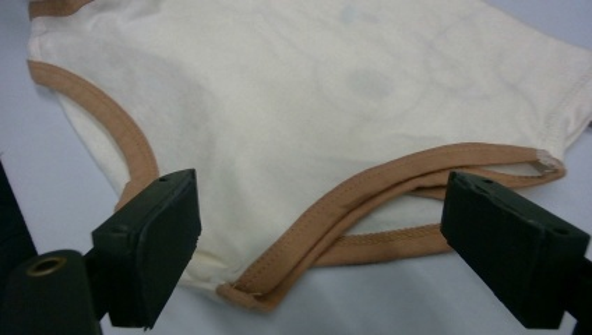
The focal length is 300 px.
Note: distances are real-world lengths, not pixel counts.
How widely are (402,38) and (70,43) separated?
0.657ft

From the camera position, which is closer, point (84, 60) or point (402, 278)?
point (402, 278)

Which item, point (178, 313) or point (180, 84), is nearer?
point (178, 313)

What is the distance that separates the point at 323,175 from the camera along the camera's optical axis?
0.139m

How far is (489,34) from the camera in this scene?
0.565ft

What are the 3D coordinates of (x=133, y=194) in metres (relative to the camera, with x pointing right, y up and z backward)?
(-0.073, -0.013, -0.136)

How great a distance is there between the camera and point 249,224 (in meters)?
0.131

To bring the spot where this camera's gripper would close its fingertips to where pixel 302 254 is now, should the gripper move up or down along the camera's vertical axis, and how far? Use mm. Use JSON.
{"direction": "down", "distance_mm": 28}

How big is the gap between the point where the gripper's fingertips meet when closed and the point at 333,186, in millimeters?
26

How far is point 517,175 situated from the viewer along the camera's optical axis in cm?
13.1

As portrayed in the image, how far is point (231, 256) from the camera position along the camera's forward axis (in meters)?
0.126

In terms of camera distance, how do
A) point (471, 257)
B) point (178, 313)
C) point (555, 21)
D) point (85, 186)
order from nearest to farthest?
point (471, 257) → point (178, 313) → point (85, 186) → point (555, 21)

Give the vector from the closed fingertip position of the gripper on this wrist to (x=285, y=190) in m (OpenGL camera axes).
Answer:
(-0.013, -0.004, -0.025)

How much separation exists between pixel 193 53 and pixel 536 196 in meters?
0.188

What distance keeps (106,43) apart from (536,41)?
0.250 m

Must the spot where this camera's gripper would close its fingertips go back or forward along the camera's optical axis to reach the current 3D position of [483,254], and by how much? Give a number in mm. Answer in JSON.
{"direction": "back", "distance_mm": 34}

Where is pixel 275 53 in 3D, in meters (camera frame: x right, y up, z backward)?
(-0.011, 0.065, -0.173)

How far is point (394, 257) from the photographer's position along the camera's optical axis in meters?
0.122

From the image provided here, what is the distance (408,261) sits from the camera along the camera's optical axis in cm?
12.2

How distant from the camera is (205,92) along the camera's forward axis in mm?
163

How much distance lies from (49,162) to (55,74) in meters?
0.052

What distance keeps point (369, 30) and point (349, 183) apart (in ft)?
0.333

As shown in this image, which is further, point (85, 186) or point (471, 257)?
point (85, 186)

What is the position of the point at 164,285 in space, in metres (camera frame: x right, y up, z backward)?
(-0.030, -0.027, -0.070)

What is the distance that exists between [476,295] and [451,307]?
1.1 centimetres

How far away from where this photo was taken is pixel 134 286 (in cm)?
6.1

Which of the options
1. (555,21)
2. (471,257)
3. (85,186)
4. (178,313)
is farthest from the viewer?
(555,21)
